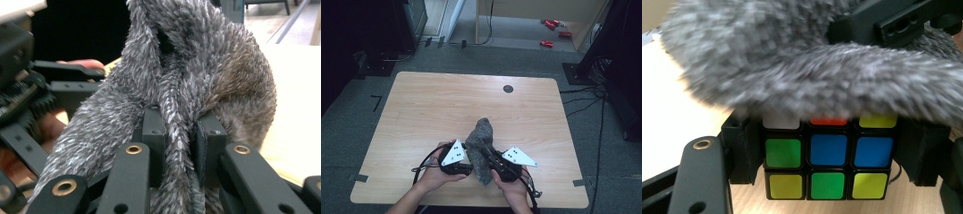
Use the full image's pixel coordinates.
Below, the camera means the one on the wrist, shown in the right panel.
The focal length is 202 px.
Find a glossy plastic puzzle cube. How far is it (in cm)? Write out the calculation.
Position in the image: (828, 160)
Edge pixels: (764, 159), (892, 157)
Size in pixels = √((892 - 764)² + (159 - 157)²) = 128 px
Actual size ≈ 5.9 cm
Distance = focal length × actual size / size in pixels = 202 × 5.9 / 128 = 9.3 cm
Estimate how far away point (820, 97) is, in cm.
7.6
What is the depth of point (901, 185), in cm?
16.5
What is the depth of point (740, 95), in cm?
7.8
